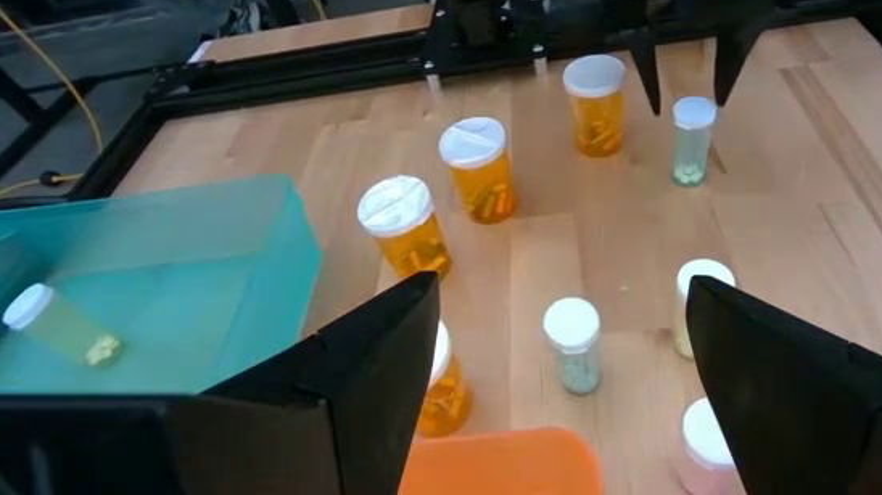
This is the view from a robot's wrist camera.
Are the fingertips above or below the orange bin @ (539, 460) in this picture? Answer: Above
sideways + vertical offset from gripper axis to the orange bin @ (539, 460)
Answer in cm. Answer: 0.1 cm to the left, 11.9 cm down
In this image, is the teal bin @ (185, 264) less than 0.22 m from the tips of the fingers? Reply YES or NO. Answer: NO
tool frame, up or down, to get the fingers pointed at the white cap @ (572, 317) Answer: Down
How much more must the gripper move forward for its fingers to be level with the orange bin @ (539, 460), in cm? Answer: Approx. 7.4 cm
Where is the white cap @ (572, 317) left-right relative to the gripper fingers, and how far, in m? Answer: 0.016 m to the right
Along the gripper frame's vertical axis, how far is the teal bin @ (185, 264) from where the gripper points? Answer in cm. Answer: 12.4 cm down
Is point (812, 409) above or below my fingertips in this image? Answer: Below
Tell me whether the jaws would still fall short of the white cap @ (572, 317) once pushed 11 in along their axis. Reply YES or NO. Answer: NO
